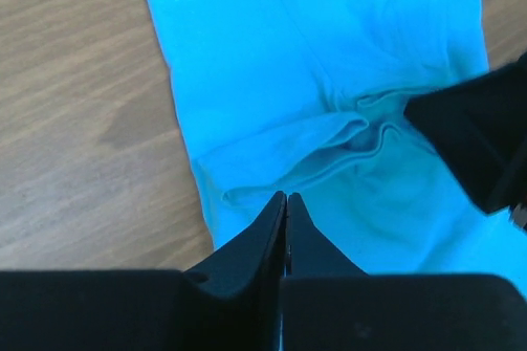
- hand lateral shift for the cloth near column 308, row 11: 1.0 cm right
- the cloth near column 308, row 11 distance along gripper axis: 14.0 cm
